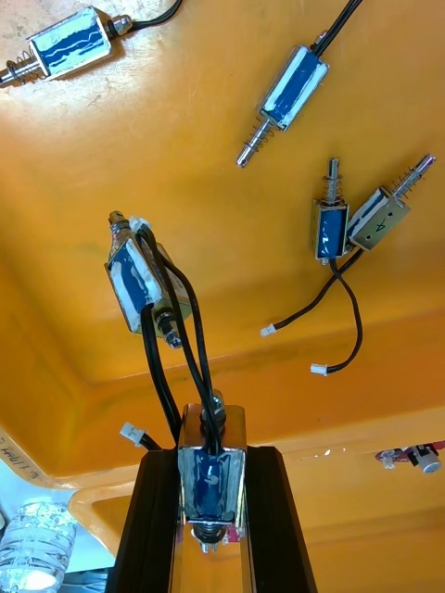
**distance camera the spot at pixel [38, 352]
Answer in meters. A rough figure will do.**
Approximately 0.22 meters.

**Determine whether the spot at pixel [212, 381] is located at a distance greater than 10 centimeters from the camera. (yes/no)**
Yes.

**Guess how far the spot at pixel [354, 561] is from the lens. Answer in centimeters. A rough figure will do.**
I'd say 39 centimeters.

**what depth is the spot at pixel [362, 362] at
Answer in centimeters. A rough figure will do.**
Maybe 22 centimeters.

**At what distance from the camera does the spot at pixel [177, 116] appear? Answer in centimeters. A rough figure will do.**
Looks like 17 centimeters.

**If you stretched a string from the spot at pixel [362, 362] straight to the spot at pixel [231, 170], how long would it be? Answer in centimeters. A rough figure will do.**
I'd say 14 centimeters.

